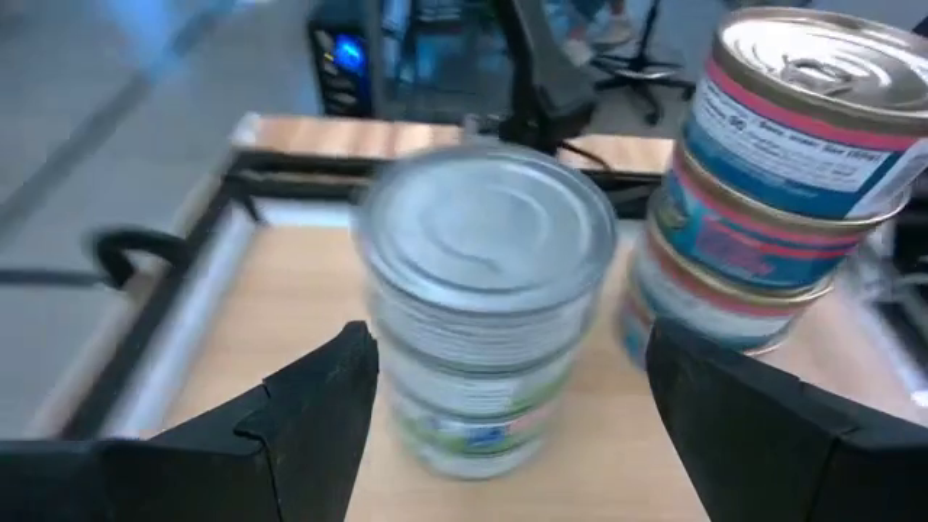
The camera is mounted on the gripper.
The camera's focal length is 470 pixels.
<question>What's the left/right, up/down, in/out move that gets the jaws onto the tin can @ column 769, row 247? A rough figure will do. Write numbers in words.</question>
<answer>right one hundred three millimetres, up two millimetres and forward seventy-one millimetres</answer>
<question>Is the gripper going to be short of the silver-lidded tin @ column 487, row 222 even after moving 80 millimetres in the direction it points? (yes/no)</question>
<answer>no</answer>
<question>What's the horizontal offset of the silver-lidded tin @ column 487, row 222 from the tool tip in this view? A rough figure will do. Write numbers in words.</question>
<answer>left four millimetres</answer>
<question>How much should the hand move up or down, in its own frame, to line up with the silver-lidded tin @ column 487, row 222? A rough figure will do. Write numbers in words.</question>
<answer>up eighteen millimetres</answer>
